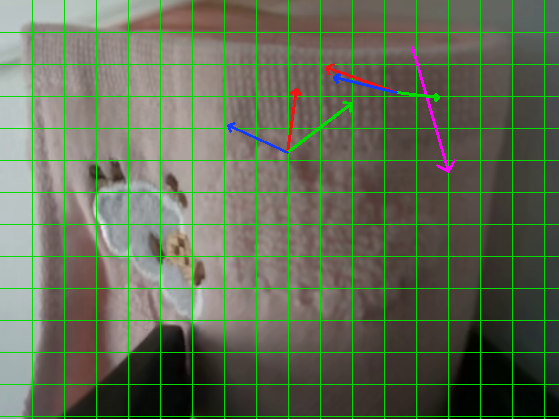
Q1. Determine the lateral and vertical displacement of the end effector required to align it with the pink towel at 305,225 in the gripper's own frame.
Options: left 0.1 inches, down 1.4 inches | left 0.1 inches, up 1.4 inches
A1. left 0.1 inches, up 1.4 inches

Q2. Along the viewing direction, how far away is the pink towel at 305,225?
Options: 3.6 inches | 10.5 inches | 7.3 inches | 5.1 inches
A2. 3.6 inches

